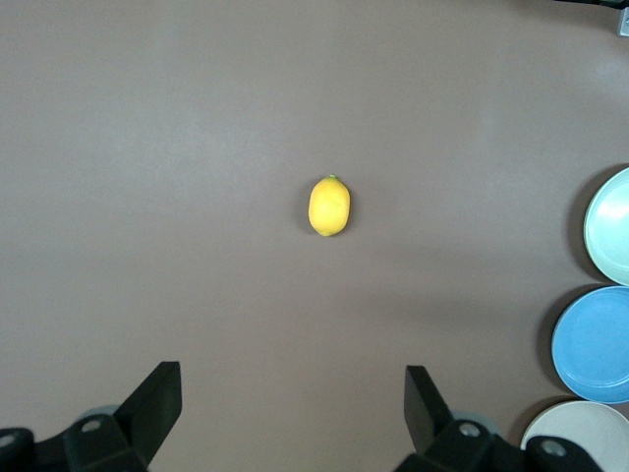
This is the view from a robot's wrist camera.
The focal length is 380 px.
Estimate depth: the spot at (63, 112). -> 60.1 centimeters.
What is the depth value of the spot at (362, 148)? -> 60.5 centimeters.
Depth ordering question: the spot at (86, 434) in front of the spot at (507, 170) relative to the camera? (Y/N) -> Y.
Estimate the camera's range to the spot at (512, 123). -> 59.9 centimeters.
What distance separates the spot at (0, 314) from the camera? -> 64.0 centimeters.
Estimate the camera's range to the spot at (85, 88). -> 59.6 centimeters.
